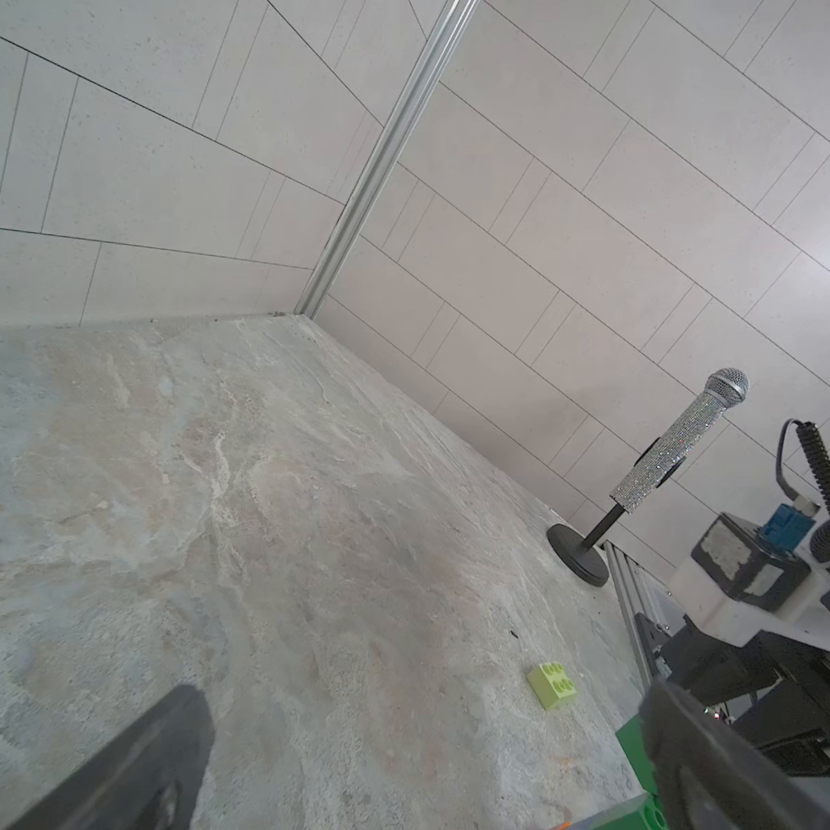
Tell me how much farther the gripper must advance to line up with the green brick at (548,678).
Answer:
21.5 cm
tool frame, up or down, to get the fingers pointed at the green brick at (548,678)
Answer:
down
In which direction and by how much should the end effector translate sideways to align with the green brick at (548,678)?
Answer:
10.2 cm to the right
